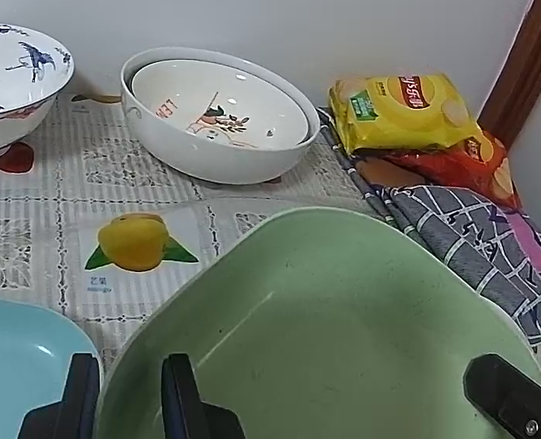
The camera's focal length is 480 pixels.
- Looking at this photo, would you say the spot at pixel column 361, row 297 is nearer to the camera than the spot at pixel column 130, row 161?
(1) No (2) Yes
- 2
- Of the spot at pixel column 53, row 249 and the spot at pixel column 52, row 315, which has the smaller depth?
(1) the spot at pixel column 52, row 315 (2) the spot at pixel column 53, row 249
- 1
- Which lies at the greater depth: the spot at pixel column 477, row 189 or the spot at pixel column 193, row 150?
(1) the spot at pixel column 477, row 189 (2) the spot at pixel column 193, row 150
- 1
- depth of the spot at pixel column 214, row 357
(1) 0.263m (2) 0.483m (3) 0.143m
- 3
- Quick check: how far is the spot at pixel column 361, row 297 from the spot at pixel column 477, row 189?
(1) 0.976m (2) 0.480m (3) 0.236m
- 2
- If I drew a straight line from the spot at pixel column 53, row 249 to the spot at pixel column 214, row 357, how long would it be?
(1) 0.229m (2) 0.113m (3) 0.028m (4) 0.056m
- 1
